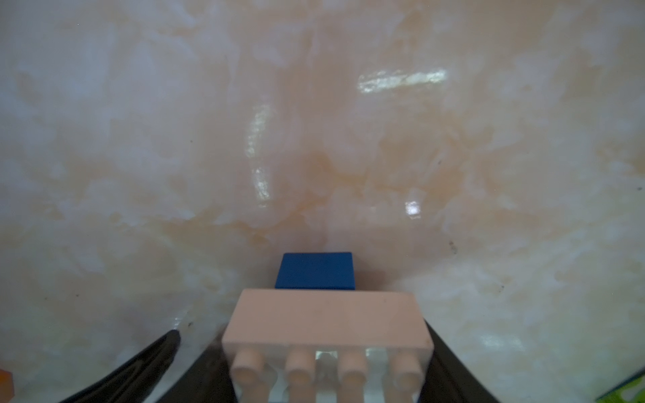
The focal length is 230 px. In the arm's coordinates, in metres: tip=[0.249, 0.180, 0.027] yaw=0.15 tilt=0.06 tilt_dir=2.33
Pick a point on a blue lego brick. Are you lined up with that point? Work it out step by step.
Blue lego brick: at (315, 270)
Where the gripper would land: (324, 289)
Gap right in the picture ≈ -0.004 m
Gap up in the picture ≈ 0.021 m
Picture right, in the arm's axes = (cos(yaw), sin(yaw)) = (cos(0.15), sin(0.15)) = (0.989, 0.149)
Picture up, in the arm's axes = (-sin(yaw), cos(yaw)) = (-0.149, 0.989)
Move = gap right · picture right + gap up · picture up = -0.004 · (0.989, 0.149) + 0.021 · (-0.149, 0.989) = (-0.007, 0.020) m
Target = tip + move = (0.249, 0.180) + (-0.007, 0.020) = (0.242, 0.200) m
Length of the move = √((-0.007)² + 0.020²) = 0.021 m
Lined up (within 0.02 m)? 0.021 ≥ 0.02, so no
